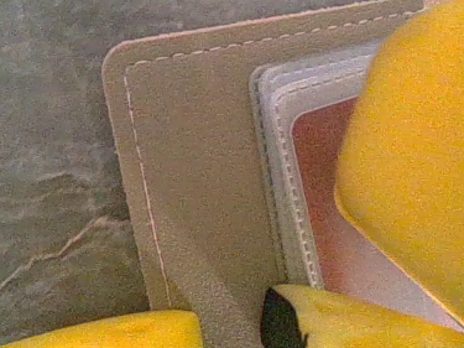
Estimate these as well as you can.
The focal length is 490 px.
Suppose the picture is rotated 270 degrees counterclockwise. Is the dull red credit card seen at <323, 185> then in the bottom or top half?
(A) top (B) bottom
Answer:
B
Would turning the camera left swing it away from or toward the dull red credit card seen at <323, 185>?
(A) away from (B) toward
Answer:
A
